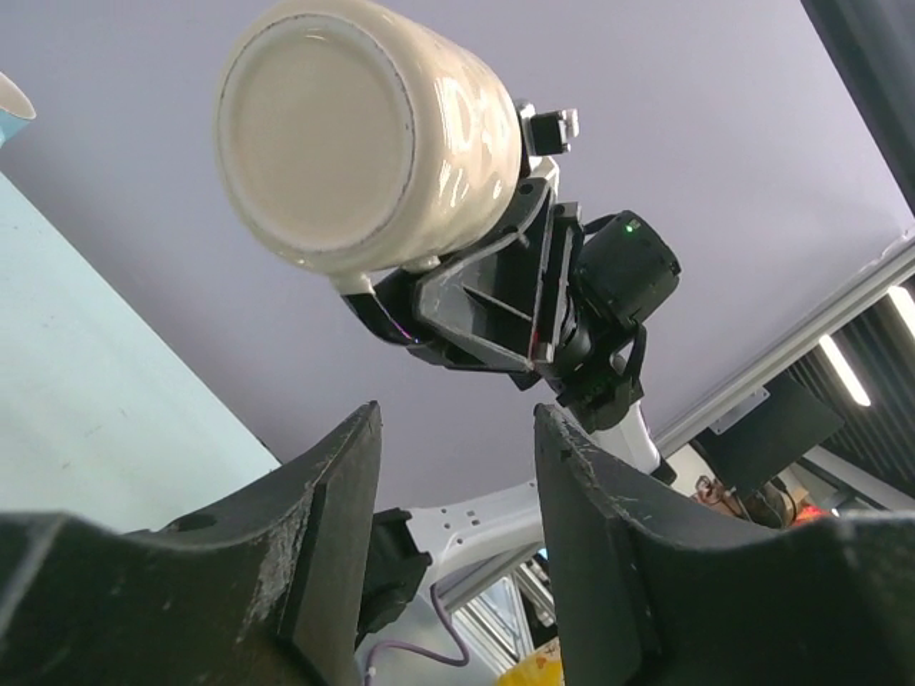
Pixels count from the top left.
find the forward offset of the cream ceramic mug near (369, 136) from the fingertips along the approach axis Still 7.2 cm.
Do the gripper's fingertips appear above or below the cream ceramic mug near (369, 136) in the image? The gripper's fingertips appear below the cream ceramic mug near (369, 136) in the image.
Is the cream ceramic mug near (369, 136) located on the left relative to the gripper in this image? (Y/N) Y
